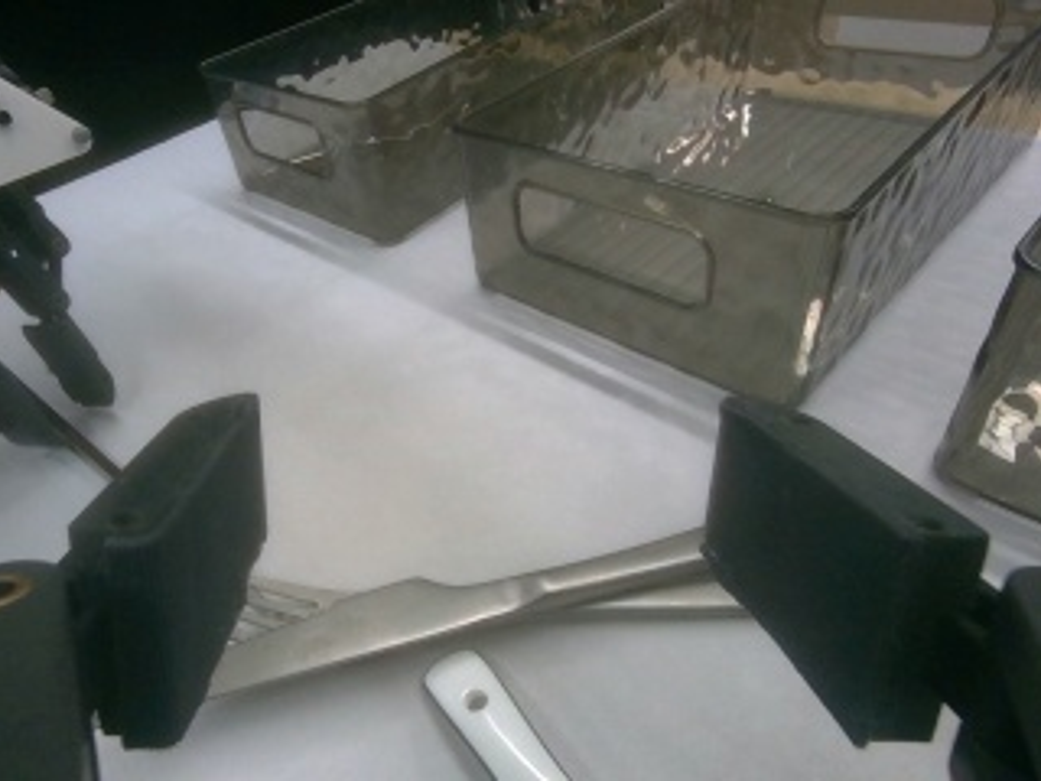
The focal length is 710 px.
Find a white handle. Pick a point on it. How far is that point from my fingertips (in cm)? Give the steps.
Where the fingertips would meet: at (477, 432), depth ~ 11.2 cm
White handle: at (466, 691), depth ~ 18.0 cm
Forward = object depth - fingertip depth = 18.0 - 11.2 = 6.8 cm
Right of the fingertips ~ 0.3 cm
Down from the fingertips ~ 7.0 cm
Total distance = sqrt(forward**2 + right**2 + down**2) = sqrt(6.8**2 + 0.3**2 + 7.0**2) = 9.8 cm
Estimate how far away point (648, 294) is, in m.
0.26
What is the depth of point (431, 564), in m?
0.22
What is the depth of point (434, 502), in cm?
24.1
